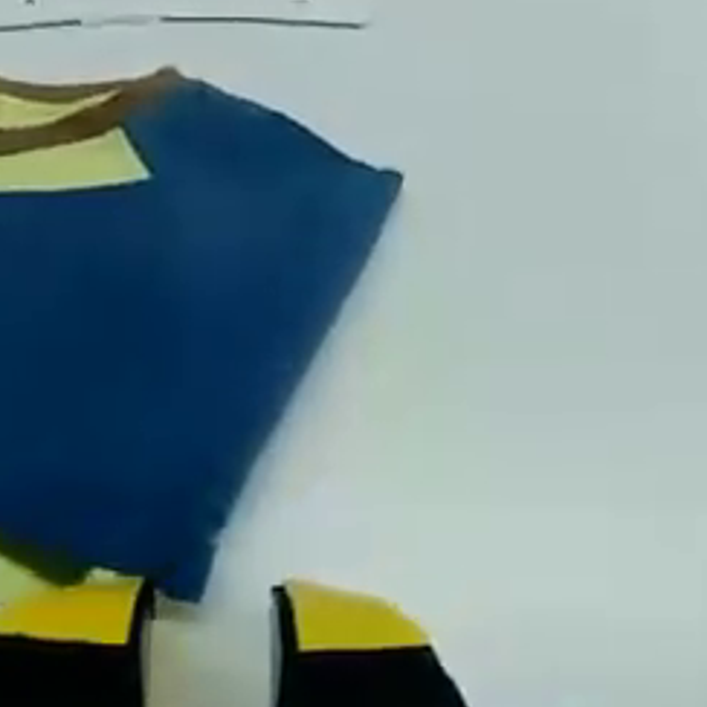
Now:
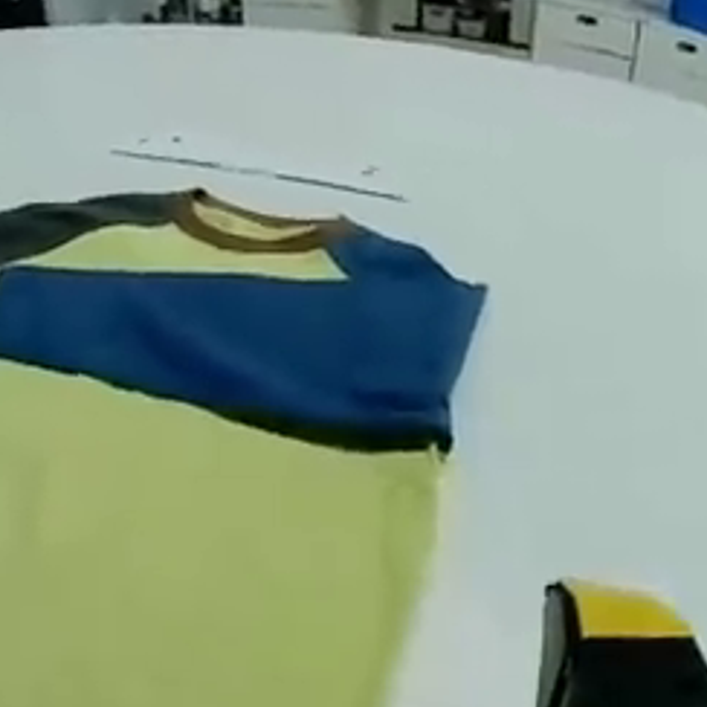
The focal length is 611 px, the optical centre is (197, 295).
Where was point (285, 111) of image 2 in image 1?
out of view
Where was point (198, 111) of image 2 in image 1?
out of view
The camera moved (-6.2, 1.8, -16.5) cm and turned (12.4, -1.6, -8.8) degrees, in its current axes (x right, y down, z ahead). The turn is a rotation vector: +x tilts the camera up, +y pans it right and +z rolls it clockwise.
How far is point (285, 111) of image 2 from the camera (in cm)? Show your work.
Match in image 1: out of view, so can't triangulate
Depth by eye ≈ 64.7 cm
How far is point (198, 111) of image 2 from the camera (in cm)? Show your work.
Match in image 1: out of view, so can't triangulate
Depth by eye ≈ 66.8 cm
